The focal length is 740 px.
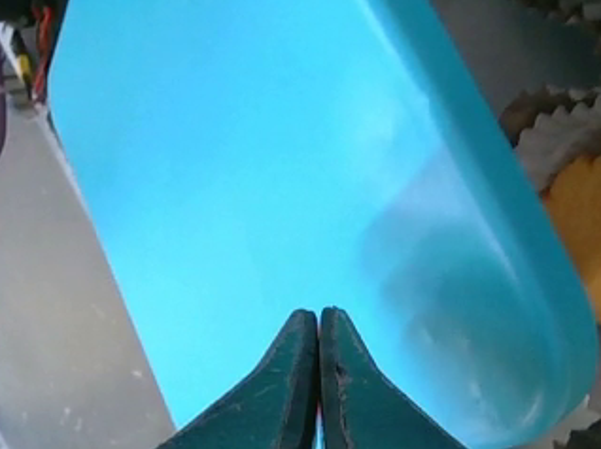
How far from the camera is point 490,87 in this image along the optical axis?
0.185 meters

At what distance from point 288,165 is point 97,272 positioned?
0.927 feet

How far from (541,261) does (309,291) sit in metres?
0.066

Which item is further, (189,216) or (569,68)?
(189,216)

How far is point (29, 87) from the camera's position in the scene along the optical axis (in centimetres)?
43.1

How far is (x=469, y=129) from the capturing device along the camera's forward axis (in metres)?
0.132

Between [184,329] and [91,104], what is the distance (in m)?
0.084

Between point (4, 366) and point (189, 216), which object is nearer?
point (189, 216)

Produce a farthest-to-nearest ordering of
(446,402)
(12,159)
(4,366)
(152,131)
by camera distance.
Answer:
(4,366) > (12,159) > (152,131) > (446,402)

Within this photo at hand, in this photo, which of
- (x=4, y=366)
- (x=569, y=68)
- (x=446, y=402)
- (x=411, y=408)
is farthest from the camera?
(x=4, y=366)

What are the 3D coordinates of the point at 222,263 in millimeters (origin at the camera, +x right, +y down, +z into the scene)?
(-22, 11, 209)

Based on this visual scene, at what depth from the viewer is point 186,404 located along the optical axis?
25.2 cm

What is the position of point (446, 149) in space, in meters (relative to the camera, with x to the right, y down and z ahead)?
(0.027, -0.013, 0.133)

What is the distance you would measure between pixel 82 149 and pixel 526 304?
0.193m

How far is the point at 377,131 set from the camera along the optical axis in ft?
0.479

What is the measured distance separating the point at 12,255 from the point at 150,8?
14.46 inches

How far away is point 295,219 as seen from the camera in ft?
0.579

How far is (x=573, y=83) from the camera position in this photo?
0.170 metres

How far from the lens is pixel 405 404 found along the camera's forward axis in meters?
0.094

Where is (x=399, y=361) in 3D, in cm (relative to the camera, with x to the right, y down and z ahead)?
(2.1, 2.9, 15.8)

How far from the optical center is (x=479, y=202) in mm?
130

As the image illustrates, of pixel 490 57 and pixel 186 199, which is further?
pixel 186 199
